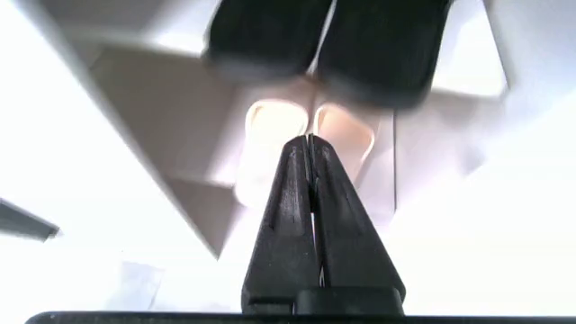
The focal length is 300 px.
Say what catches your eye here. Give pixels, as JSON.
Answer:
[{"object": "white slippers", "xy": [346, 126]}]

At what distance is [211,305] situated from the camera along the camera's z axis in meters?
0.652

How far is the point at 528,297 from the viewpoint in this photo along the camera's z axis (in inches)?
25.50

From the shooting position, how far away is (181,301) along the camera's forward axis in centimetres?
65.7

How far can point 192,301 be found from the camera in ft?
2.155
